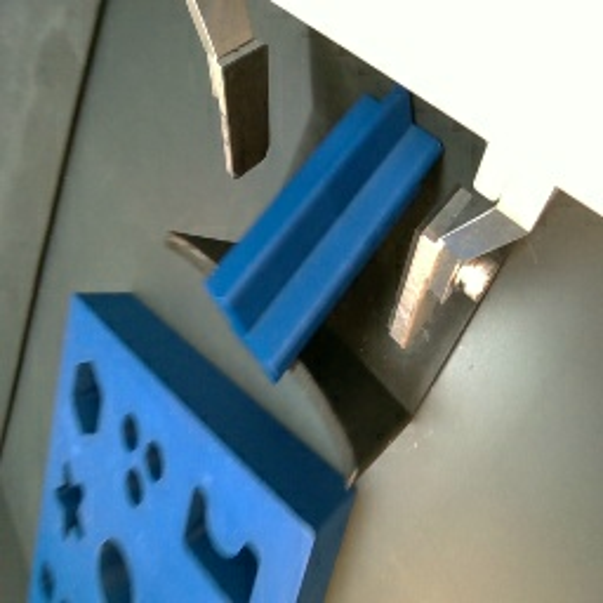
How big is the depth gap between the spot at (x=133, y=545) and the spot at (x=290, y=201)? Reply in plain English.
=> It's 9.9 centimetres deeper.
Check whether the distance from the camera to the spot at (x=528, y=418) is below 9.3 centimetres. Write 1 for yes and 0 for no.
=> 0
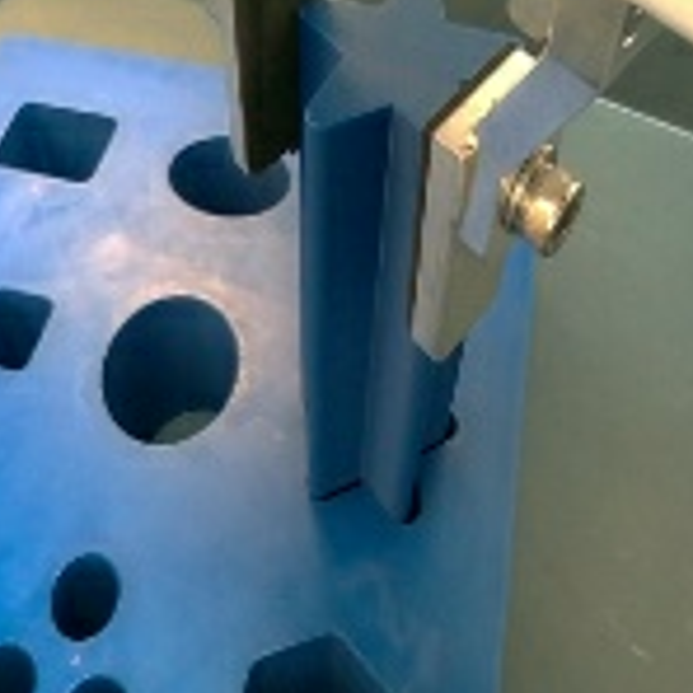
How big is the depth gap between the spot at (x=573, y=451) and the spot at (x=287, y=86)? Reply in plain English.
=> It's 12.2 centimetres deeper.
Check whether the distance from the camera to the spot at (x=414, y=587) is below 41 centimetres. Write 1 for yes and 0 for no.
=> 1
